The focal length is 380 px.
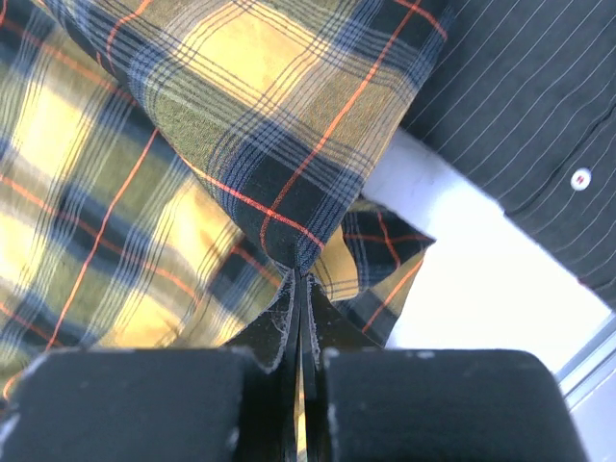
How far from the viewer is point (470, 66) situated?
0.223 meters

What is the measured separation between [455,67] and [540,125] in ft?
0.198

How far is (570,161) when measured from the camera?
21.9cm

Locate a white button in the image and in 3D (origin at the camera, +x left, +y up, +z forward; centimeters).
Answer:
(580, 179), at (-16.2, 3.1, 22.0)

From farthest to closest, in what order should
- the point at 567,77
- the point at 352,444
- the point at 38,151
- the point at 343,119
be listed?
the point at 38,151, the point at 567,77, the point at 343,119, the point at 352,444

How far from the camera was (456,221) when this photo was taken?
10.32 inches

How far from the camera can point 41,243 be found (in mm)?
287

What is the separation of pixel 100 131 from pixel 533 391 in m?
0.284

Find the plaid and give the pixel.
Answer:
(289, 217)

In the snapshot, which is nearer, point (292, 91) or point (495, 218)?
point (292, 91)

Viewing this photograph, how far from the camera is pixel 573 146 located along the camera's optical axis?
0.220 meters

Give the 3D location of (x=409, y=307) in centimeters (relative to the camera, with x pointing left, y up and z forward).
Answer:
(-7.6, -5.6, 27.8)

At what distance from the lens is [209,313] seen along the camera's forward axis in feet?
0.857

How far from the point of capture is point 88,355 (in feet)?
0.110

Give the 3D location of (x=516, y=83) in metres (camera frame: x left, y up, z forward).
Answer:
(-0.124, 0.088, 0.219)

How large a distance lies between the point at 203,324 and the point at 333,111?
6.84 inches

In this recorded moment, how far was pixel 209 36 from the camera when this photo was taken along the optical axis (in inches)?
7.11

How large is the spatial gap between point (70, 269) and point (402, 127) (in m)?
0.264

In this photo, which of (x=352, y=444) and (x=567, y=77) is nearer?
(x=352, y=444)
